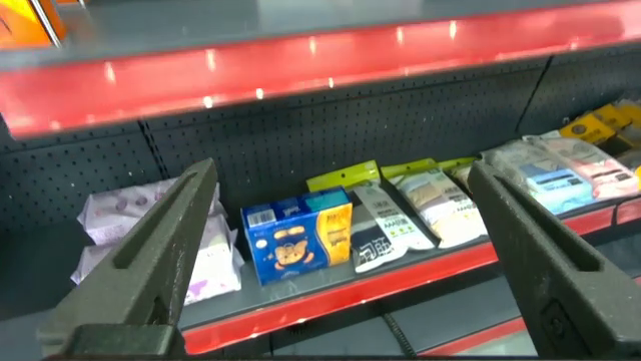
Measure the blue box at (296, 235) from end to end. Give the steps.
Real size ~ 15.9 cm
Edge pixels: (249, 247), (351, 223)
Size in the image = sqrt((351 - 249)**2 + (247 - 223)**2) = 105 px
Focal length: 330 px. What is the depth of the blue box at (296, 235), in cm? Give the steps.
Depth = focal length * real size / size in the image = 330 * 15.9 / 105 = 50.0 cm
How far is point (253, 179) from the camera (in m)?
0.705
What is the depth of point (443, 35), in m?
0.274
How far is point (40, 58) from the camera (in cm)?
21.6
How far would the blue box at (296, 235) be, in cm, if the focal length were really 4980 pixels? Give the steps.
Depth = focal length * real size / size in the image = 4980 * 15.9 / 105 = 754.1 cm
